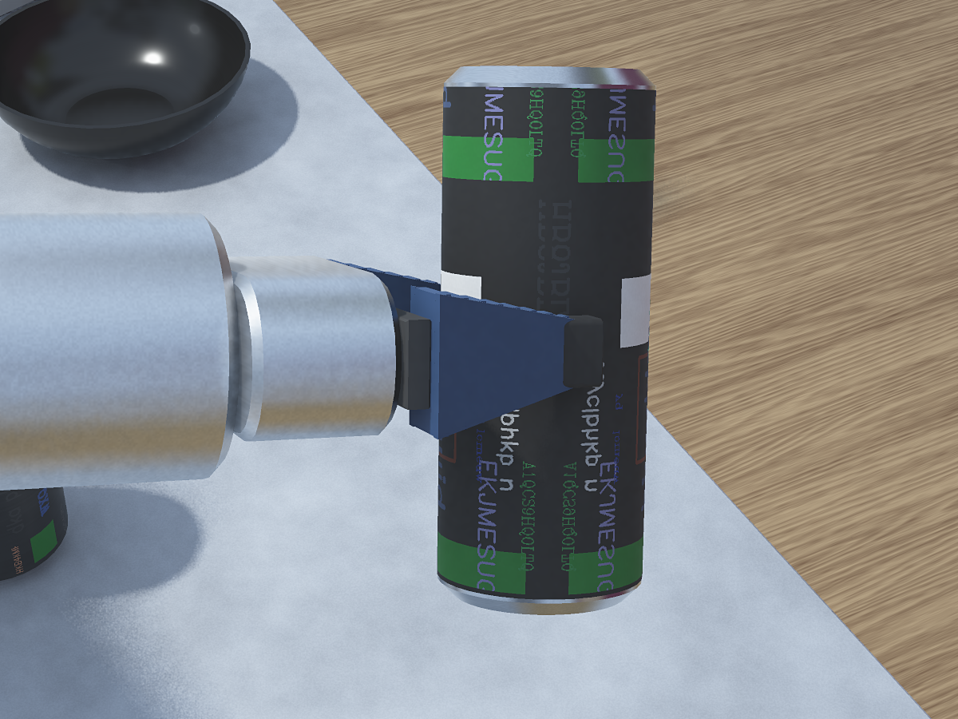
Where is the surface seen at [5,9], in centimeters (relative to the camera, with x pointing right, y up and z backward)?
(-30.3, 22.4, -119.2)

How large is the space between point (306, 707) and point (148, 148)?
39.4 cm

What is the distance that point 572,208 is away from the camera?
443 mm

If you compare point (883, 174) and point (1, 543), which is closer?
point (1, 543)

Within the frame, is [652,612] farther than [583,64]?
No

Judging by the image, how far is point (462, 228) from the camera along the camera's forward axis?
454mm

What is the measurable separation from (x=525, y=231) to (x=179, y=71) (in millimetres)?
724

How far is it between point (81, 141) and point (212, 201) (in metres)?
0.08

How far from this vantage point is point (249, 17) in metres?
1.20

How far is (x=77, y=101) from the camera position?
1111mm

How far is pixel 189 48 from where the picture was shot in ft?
3.70

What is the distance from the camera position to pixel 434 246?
101.3 centimetres

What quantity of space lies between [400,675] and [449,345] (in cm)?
39.3

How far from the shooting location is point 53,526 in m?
0.82

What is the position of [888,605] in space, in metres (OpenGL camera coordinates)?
(0.419, -0.252, -1.904)

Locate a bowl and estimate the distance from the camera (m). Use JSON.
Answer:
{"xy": [118, 73], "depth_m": 1.131}

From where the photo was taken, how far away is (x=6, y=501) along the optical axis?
785 millimetres

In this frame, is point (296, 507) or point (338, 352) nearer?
point (338, 352)
